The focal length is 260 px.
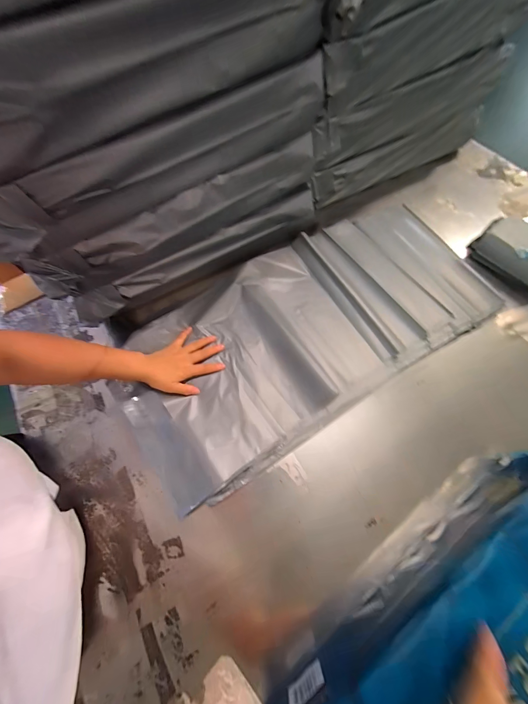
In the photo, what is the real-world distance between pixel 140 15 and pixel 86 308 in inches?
17.06

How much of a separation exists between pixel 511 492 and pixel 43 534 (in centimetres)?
57.1

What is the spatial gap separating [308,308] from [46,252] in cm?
47.1

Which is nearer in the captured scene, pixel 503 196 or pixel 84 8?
pixel 84 8

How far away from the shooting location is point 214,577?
0.572 metres

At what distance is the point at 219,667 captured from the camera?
0.374m

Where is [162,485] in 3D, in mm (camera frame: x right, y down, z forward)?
(-179, 236, 467)

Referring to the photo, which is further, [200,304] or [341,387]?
[200,304]

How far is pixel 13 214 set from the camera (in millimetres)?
340

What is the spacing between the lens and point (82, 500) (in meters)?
0.465

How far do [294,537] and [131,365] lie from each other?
20.49 inches

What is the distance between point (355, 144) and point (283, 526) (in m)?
0.900

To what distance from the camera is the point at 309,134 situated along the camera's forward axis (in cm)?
51.3

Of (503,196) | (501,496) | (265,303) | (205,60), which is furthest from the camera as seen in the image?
(503,196)

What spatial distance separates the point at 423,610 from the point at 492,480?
0.758ft

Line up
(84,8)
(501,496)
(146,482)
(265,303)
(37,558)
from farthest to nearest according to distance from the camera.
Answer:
(265,303) → (146,482) → (501,496) → (84,8) → (37,558)

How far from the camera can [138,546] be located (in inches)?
17.15

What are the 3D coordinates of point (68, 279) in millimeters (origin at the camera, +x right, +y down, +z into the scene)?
(-329, -122, 444)

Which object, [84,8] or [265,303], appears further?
[265,303]

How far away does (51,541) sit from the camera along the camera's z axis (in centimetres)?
24.0

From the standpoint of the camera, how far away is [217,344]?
1.816 ft

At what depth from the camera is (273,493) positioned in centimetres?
66.8

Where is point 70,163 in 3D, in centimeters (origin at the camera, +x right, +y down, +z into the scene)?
(-24.3, -23.7, 33.2)
